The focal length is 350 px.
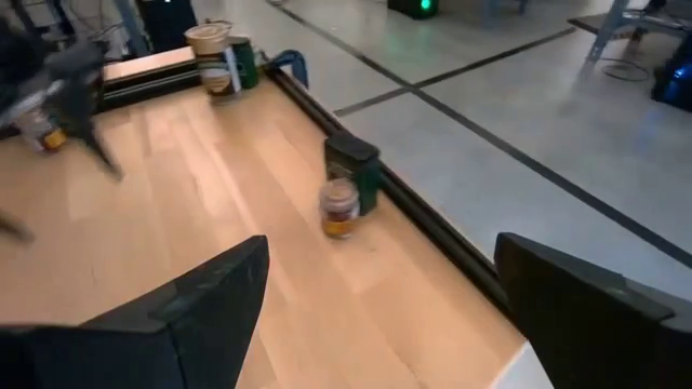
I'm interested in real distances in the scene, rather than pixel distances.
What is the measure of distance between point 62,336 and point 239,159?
46.1cm

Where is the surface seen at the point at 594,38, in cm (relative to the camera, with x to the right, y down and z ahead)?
(204.5, -128.4, 285.1)

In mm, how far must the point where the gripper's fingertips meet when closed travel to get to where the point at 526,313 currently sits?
43

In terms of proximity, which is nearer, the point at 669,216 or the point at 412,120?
the point at 669,216

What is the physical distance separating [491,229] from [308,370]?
1348mm

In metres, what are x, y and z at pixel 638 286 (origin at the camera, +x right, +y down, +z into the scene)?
(0.058, 0.018, 0.069)

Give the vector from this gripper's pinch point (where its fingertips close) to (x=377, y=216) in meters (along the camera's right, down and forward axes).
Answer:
(0.027, 0.006, 0.290)

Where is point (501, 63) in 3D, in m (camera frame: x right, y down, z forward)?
(1.167, -0.983, 2.606)

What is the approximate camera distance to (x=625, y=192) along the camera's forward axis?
1.592 meters

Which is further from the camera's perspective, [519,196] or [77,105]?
[519,196]

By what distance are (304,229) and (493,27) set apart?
3380mm

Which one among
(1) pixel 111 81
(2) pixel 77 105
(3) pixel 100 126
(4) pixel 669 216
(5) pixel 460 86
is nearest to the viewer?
(2) pixel 77 105

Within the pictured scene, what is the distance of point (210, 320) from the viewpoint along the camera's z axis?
72 millimetres

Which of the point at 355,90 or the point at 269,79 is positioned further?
the point at 355,90

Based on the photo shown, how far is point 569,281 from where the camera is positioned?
75 millimetres

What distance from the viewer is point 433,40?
294.3 cm

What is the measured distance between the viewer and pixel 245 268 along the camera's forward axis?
0.289ft

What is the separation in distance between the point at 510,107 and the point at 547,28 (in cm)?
147.1

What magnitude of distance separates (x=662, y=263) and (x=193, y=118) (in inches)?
65.95

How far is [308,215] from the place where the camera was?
404mm

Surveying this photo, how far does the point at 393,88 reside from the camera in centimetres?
237.3

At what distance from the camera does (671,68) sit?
2107 mm

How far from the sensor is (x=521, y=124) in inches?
79.56

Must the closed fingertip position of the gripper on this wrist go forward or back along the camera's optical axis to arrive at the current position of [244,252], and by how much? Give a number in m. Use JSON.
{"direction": "back", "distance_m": 0.018}

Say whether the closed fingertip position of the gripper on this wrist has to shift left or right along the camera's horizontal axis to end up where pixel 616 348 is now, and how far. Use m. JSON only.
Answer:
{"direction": "right", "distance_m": 0.039}

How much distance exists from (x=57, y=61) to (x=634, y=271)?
1702 millimetres

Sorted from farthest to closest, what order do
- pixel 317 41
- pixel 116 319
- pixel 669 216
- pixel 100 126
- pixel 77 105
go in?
pixel 317 41 → pixel 669 216 → pixel 100 126 → pixel 77 105 → pixel 116 319
